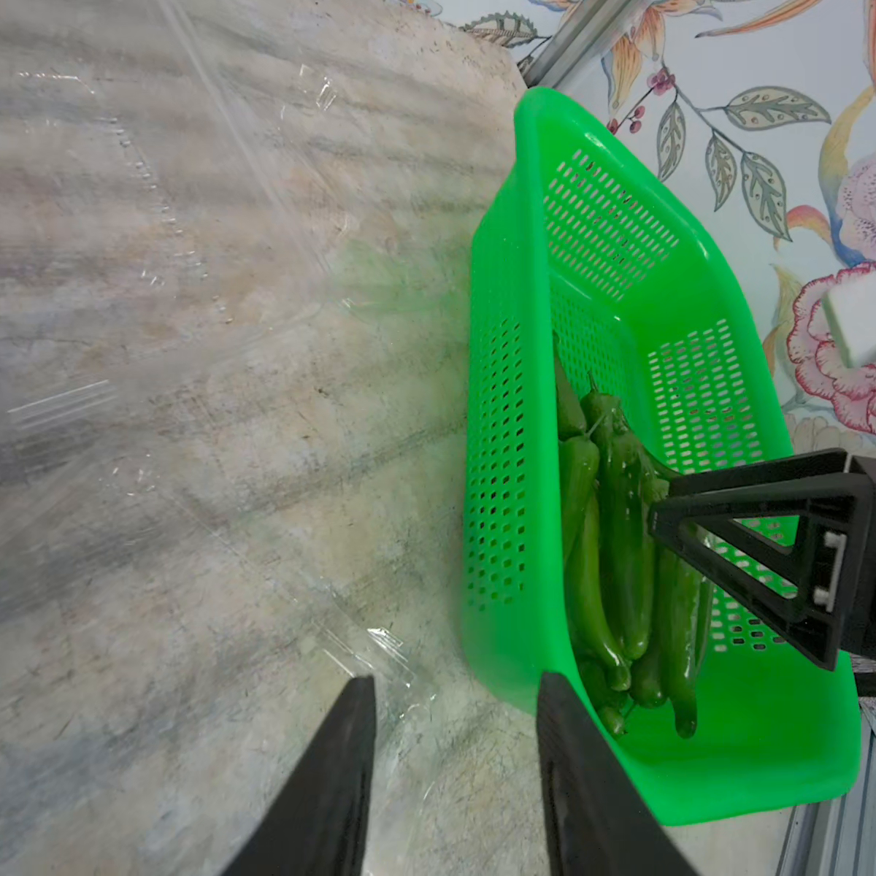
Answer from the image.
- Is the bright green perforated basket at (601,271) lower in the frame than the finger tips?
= no
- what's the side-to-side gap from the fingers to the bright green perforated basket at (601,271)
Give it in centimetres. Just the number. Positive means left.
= -12.1
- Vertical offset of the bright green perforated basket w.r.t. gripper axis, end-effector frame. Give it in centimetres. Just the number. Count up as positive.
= 0.8
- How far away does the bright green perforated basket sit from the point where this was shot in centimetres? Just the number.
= 42.4
